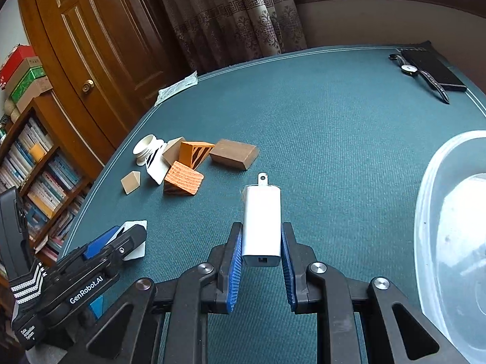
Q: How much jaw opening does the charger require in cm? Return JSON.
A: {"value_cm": 2.1}
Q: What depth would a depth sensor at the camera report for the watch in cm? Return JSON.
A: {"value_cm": 25.8}
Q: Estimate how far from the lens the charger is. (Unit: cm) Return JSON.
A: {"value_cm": 10.8}
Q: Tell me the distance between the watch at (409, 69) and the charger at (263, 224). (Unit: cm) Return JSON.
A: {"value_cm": 35.4}
